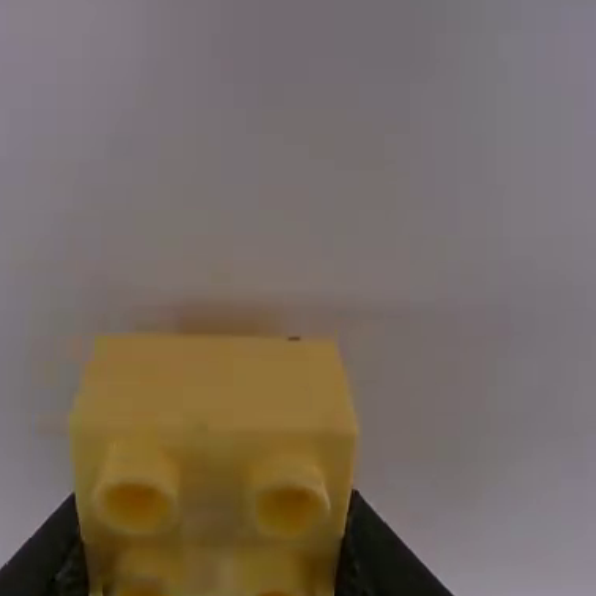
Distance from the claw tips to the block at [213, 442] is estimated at 1.2 in.
